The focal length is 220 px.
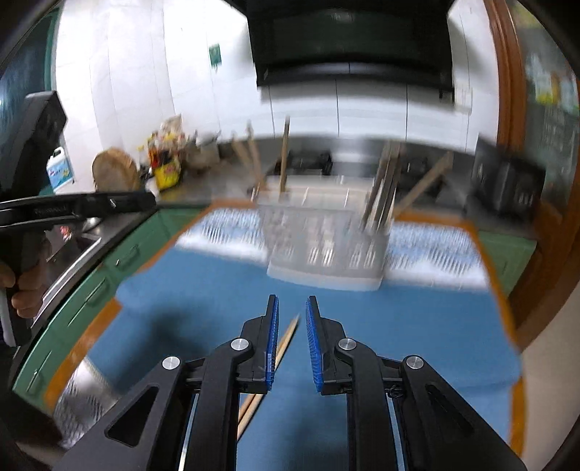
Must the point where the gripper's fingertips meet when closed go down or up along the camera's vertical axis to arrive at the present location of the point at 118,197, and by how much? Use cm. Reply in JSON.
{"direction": "up", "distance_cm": 7.5}

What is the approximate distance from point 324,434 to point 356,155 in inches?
41.37

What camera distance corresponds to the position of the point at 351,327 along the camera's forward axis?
0.28 m

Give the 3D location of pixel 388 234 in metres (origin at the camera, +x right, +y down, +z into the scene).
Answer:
(0.131, -0.017, 0.274)

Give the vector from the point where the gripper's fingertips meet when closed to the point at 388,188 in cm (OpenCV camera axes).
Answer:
(9.6, -9.3, 7.0)

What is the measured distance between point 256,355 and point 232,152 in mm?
1256

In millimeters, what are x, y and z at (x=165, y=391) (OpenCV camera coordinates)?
(-37, 44, 49)

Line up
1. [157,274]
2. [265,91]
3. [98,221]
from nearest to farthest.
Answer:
[157,274] → [98,221] → [265,91]

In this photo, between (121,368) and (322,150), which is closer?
(121,368)

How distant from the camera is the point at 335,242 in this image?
0.971 ft

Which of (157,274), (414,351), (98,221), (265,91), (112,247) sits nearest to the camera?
(414,351)

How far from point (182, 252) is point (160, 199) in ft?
1.88

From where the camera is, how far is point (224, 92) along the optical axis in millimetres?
950

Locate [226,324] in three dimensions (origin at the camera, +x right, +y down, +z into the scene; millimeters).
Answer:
(-91, 114, 304)

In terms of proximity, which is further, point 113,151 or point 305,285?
point 113,151

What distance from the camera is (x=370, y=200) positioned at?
222mm

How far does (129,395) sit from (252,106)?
1.21 meters

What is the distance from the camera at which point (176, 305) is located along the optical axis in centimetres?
33.6

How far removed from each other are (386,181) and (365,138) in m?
0.88

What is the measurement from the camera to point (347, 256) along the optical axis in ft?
1.00

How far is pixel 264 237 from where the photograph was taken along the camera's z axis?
33.7cm

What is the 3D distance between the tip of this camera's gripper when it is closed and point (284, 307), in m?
0.20

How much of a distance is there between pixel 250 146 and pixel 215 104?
3.299 ft

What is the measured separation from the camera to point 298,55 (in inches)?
27.14

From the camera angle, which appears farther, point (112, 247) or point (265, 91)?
point (265, 91)

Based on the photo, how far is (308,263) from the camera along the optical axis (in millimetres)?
334

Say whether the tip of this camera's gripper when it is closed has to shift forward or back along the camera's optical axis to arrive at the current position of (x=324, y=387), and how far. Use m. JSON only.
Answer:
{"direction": "back", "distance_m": 0.066}
